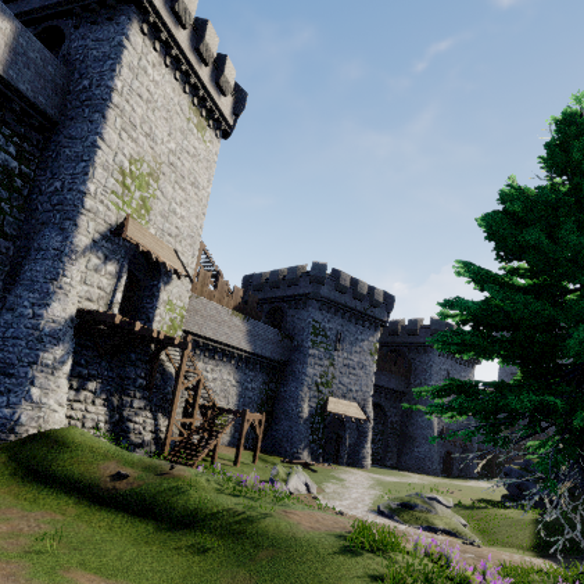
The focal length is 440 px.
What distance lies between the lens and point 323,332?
40.4 meters

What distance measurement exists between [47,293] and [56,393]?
3.87 meters

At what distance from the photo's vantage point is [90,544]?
9.60 meters

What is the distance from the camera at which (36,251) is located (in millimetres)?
16876

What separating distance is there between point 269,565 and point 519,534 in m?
15.4

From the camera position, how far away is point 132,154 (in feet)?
66.5

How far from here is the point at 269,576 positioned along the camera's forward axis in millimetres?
8777

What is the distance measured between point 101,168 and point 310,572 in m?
16.9

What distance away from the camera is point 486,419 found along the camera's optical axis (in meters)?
9.14

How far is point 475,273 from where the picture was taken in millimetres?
10167

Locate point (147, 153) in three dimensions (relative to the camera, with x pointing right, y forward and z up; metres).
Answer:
(-7.15, 21.38, 6.76)

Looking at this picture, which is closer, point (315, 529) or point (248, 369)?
point (315, 529)

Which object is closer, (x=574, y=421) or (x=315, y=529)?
(x=574, y=421)

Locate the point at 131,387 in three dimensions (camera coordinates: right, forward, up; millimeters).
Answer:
(-8027, 20925, -4760)

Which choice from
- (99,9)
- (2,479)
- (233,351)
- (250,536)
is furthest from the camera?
(233,351)

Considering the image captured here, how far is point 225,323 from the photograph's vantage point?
32.3 meters

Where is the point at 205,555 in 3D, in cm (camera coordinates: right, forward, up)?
(-206, 1001, -626)

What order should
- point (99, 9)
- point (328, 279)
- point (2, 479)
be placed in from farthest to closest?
point (328, 279) > point (99, 9) > point (2, 479)

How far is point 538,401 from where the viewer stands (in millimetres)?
7867

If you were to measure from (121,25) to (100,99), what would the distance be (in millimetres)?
3749

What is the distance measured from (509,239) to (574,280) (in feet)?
4.70

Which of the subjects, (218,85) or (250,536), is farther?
(218,85)

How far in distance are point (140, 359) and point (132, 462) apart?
806 cm
